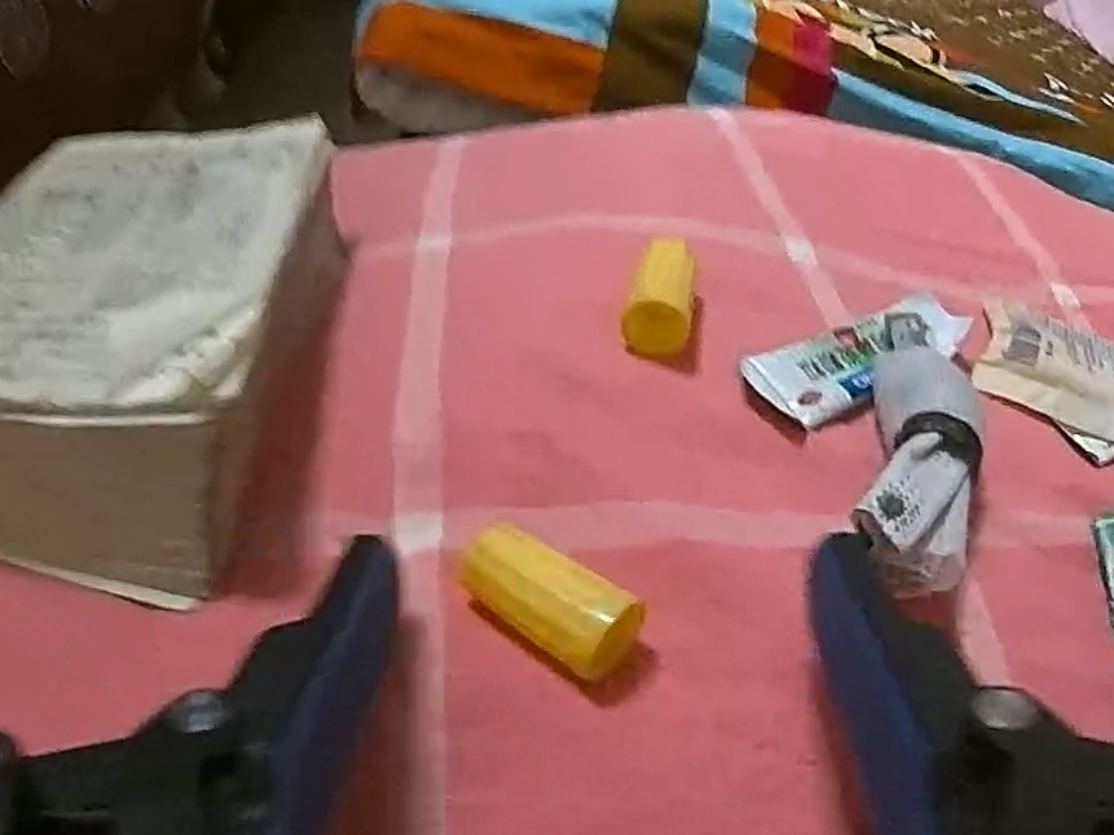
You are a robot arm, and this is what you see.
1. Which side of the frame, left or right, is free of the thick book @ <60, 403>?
Right.
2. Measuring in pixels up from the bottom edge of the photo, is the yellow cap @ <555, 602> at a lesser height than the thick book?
Yes.
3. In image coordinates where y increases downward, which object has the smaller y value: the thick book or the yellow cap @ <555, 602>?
The thick book.
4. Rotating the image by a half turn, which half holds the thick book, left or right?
Right.
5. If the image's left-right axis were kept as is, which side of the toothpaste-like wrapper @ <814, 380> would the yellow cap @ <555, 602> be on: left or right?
Left.
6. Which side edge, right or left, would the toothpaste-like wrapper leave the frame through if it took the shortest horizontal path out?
Right.
